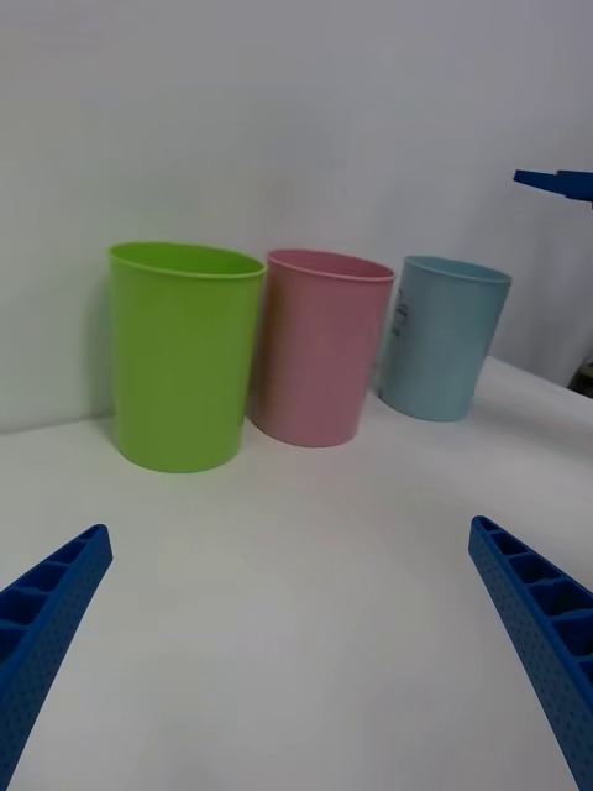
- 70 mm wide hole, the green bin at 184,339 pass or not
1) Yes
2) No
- 2) No
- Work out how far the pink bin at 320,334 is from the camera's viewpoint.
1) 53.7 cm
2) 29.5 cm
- 1) 53.7 cm
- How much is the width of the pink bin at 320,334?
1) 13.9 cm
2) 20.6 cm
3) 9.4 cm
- 1) 13.9 cm
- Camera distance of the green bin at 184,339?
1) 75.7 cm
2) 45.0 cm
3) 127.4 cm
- 2) 45.0 cm
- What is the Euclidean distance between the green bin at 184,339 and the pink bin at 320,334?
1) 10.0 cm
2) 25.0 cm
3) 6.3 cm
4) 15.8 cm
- 4) 15.8 cm
